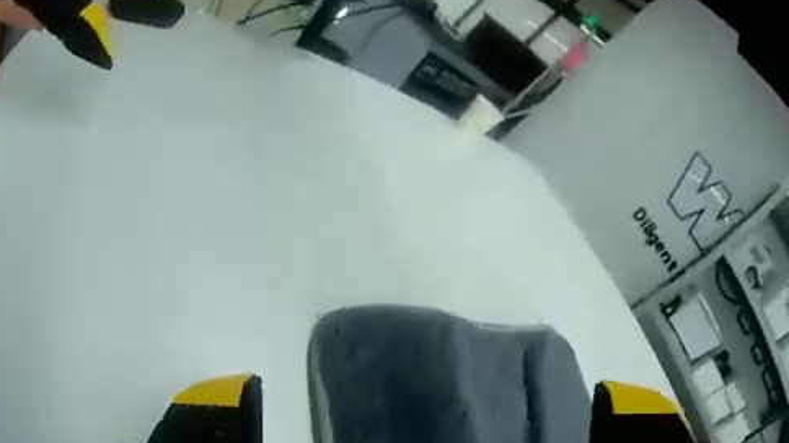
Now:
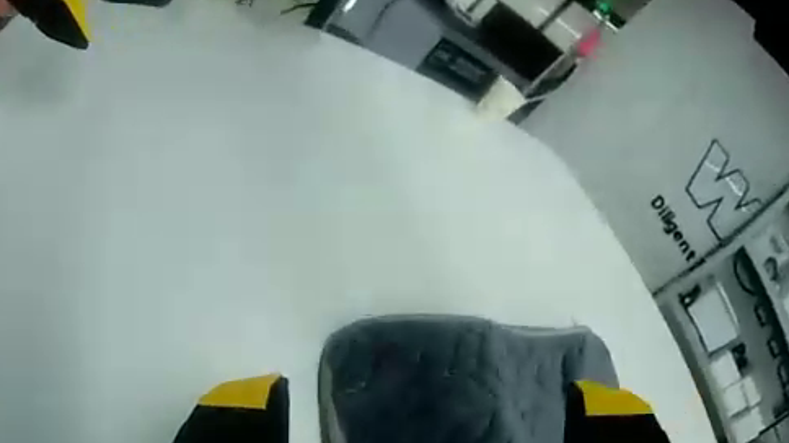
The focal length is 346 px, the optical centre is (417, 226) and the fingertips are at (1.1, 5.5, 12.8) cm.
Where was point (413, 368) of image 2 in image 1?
[387, 354]
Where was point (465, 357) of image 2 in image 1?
[434, 346]
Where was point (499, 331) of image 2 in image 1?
[464, 325]
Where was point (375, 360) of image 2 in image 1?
[352, 346]
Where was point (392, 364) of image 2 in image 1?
[368, 349]
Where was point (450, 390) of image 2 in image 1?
[421, 374]
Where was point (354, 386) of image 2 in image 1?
[338, 369]
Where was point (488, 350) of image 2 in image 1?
[454, 342]
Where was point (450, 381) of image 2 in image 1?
[421, 367]
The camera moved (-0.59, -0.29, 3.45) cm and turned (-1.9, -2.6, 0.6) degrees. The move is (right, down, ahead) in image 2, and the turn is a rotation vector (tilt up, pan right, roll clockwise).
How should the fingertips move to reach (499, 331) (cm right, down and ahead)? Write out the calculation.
In image 1: (464, 325)
Lens distortion: too large to triangulate
Estimated depth ≈ 21.8 cm
Right of the camera ≈ 5.5 cm
Down from the camera ≈ 7.0 cm
Offset = (right, down, depth) - fingertips = (5.5, 7.0, 21.8) - (1.1, 5.5, 12.8) = (4.4, 1.5, 9.0) cm
Between the fingers? no
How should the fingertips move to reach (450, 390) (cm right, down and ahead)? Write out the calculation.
In image 1: (421, 374)
Lens distortion: too large to triangulate
Estimated depth ≈ 15.4 cm
Right of the camera ≈ 1.6 cm
Down from the camera ≈ 7.9 cm
Offset = (right, down, depth) - fingertips = (1.6, 7.9, 15.4) - (1.1, 5.5, 12.8) = (0.5, 2.4, 2.6) cm
Between the fingers? no
